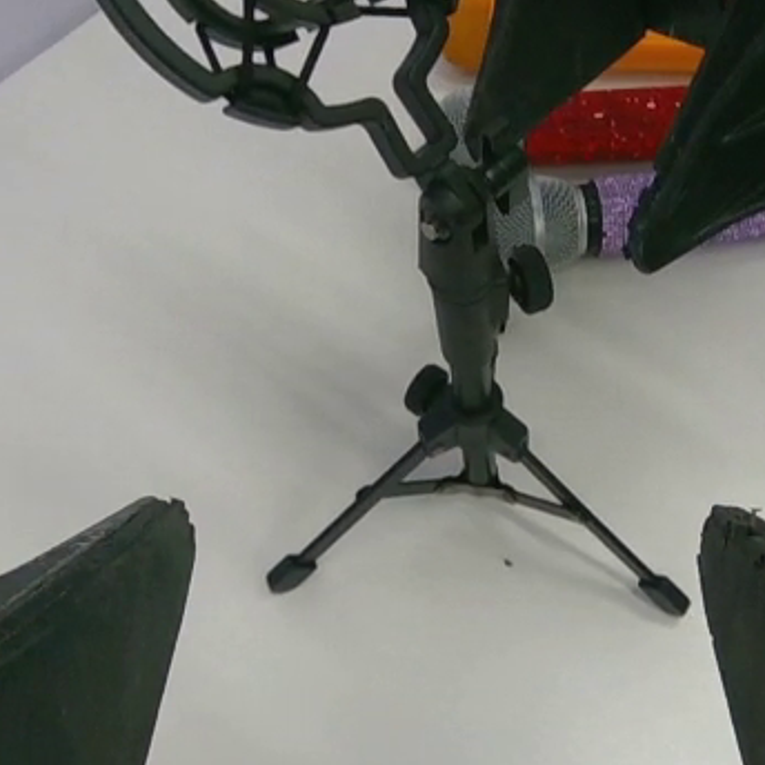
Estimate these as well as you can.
(1) Along the approach axis only, how far from the fingertips to the stand at pixel (x=456, y=403)? [centimetres] A rough figure will do. Answer in a sentence.
Solution: I'd say 13 centimeters.
